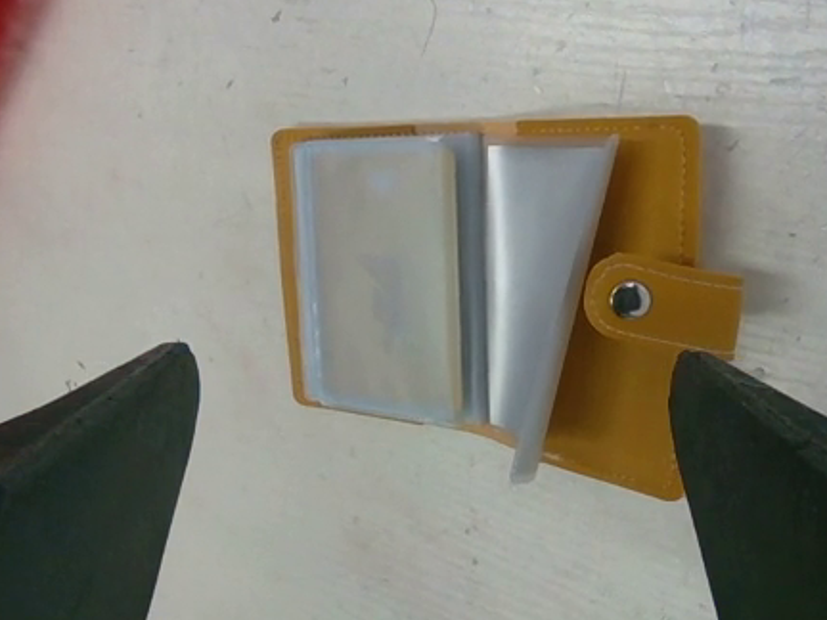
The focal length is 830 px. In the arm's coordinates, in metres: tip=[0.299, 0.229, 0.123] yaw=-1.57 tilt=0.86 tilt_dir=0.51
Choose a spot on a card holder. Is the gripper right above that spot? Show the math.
Card holder: pixel (401, 316)
Spot straight below the gripper: (593, 289)
Error right in the picture ≈ -0.073 m
Error up in the picture ≈ -0.019 m
Picture right, in the arm's axes = (cos(yaw), sin(yaw)) = (cos(-1.57), sin(-1.57)) = (0.001, -1.000)
Picture up, in the arm's axes = (-sin(yaw), cos(yaw)) = (1.000, 0.001)
Move = error right * picture right + error up * picture up = -0.073 * (0.001, -1.000) + (-0.019) * (1.000, 0.001) = (-0.019, 0.073) m
Goal = tip + move = (0.299, 0.229) + (-0.019, 0.073) = (0.280, 0.302) m
Length of the move = sqrt((-0.019)^2 + 0.073^2) = 0.075 m
Lined up (within 0.02 m)? 0.075 >= 0.02, so no
